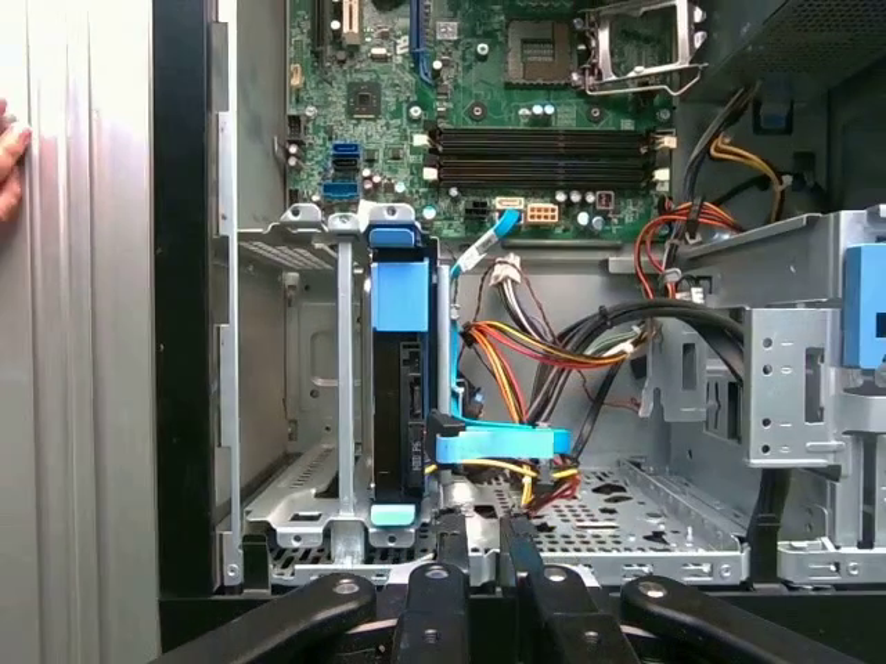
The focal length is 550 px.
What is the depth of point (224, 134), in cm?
19.5
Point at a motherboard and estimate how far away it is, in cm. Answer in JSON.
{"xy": [445, 107], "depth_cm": 34.6}
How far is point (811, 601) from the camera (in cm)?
20.0
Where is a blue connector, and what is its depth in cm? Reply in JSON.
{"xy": [334, 192], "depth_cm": 34.3}
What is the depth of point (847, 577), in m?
0.203
